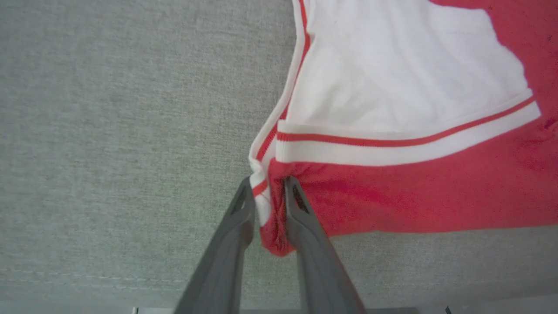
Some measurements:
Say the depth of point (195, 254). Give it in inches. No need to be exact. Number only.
4
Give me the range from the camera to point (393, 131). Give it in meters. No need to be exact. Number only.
0.12
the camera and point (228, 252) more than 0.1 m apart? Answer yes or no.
no
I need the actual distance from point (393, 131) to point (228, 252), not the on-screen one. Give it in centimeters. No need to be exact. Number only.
10
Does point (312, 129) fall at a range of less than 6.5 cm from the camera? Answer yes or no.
no
